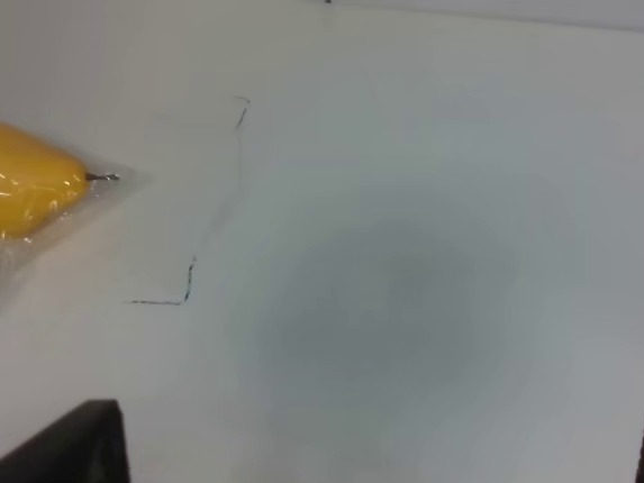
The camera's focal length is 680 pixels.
Q1. How big is the gap between the gripper tips and the pear located at (33, 185)? No need to be exact.
A1. ~0.43 metres

